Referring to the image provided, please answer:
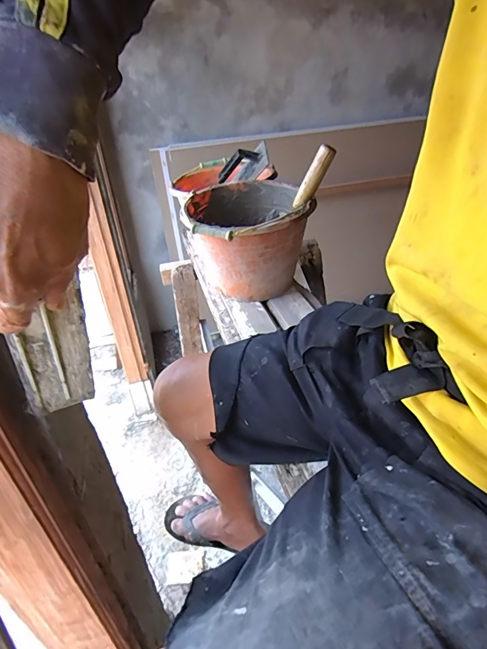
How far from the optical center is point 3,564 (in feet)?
1.560

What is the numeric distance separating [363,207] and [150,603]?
223.7 centimetres

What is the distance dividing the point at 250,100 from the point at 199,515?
6.805 feet

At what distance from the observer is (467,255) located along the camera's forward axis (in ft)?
0.829

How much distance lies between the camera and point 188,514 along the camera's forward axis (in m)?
0.942

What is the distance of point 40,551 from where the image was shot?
47.7cm

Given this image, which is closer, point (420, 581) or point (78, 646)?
point (420, 581)

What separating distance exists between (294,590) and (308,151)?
94.33 inches

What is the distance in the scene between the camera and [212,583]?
400 millimetres

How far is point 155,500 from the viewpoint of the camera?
1819 mm

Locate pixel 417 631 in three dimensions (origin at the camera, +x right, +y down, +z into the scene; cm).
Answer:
(12.1, 21.4, 27.7)

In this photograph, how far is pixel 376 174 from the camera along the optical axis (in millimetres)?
2403

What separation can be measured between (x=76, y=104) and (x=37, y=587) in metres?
0.578

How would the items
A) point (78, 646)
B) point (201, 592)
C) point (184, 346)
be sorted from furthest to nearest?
point (184, 346)
point (78, 646)
point (201, 592)

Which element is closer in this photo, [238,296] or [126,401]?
[238,296]

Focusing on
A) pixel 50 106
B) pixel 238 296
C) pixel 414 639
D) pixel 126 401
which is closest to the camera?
pixel 50 106

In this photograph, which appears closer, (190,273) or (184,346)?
(190,273)

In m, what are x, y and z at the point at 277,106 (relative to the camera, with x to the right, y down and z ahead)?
(0.186, -1.211, 2.207)

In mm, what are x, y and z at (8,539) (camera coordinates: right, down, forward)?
(-267, 244, 452)

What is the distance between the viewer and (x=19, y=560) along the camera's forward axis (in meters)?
0.477

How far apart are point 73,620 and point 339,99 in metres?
2.510

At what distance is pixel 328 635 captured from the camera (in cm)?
28.3

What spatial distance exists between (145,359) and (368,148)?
1.770 metres
